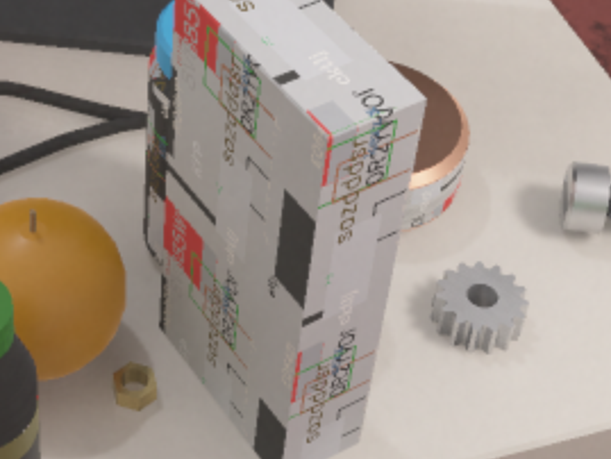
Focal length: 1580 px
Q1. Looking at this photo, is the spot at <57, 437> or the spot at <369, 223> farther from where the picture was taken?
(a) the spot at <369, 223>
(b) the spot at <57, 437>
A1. (b)

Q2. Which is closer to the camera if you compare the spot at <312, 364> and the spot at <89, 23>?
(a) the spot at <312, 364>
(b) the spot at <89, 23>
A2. (a)

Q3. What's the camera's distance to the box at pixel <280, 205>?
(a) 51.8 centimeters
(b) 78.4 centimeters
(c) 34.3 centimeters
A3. (a)

